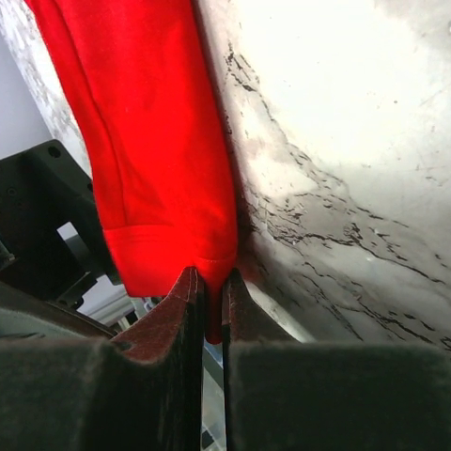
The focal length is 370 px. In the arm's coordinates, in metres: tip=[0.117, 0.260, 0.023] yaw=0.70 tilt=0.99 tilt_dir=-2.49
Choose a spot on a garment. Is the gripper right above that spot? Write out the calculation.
Garment: pixel (127, 56)
Going straight down, the gripper lands at: (241, 262)
Offset right in the picture ≈ -0.040 m
Offset up in the picture ≈ 0.075 m
Picture right, in the arm's axes = (cos(yaw), sin(yaw)) = (cos(0.70), sin(0.70)) = (0.765, 0.644)
Picture up, in the arm's axes = (-sin(yaw), cos(yaw)) = (-0.644, 0.765)
Move = offset right * picture right + offset up * picture up = -0.040 * (0.765, 0.644) + 0.075 * (-0.644, 0.765) = (-0.079, 0.032) m
Target = tip + move = (0.117, 0.260) + (-0.079, 0.032) = (0.038, 0.292) m
Distance to move = sqrt((-0.079)^2 + 0.032^2) = 0.085 m
Lined up (within 0.02 m)? 0.085 >= 0.02, so no
